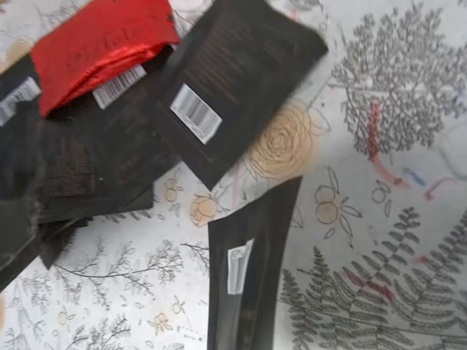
To reach the red sachet in this image, which way should the barcode label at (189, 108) go vertically?
Up.
Please say whether the red sachet is too wide for gripper fingers that open to 20 mm.
Yep.
Centring the red sachet horizontally in the frame: does it need to travel right or left?
Right.
